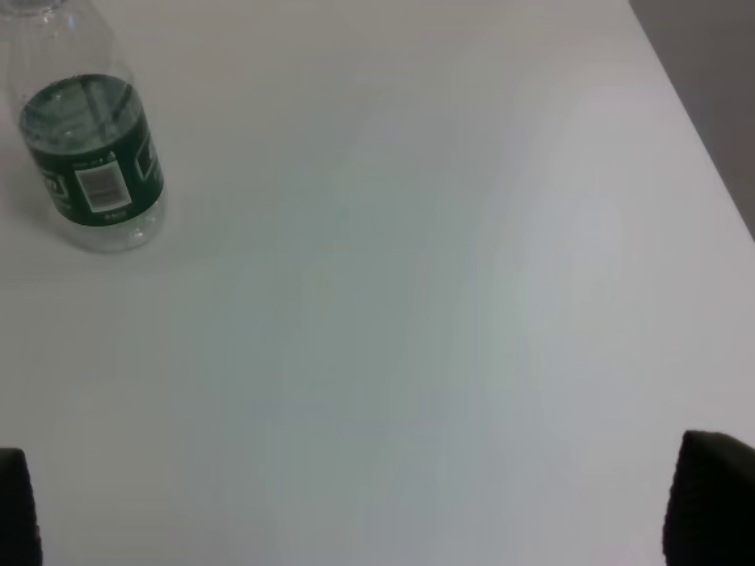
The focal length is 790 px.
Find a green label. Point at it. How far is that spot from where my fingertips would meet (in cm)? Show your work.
Where the fingertips would meet: pixel (363, 521), depth ~ 12.0 cm
Green label: pixel (101, 186), depth ~ 39.2 cm
Forward = object depth - fingertip depth = 39.2 - 12.0 = 27.2 cm
Right of the fingertips ~ -11.9 cm
Down from the fingertips ~ -9.6 cm
Distance = sqrt(forward**2 + right**2 + down**2) = sqrt(27.2**2 + (-11.9)**2 + (-9.6)**2) = 31.2 cm
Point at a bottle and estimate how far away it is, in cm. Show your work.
Location: (63, 71)
Edge pixels: (25, 140), (138, 96)
Apparent size = sqrt((138 - 25)**2 + (140 - 96)**2) = 121 px
Actual size ~ 5.7 cm
Depth = focal length * actual size / apparent size = 790 * 5.7 / 121 = 37.2 cm
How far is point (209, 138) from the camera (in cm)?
49.4
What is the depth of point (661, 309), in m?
0.41
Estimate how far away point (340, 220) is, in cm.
45.2
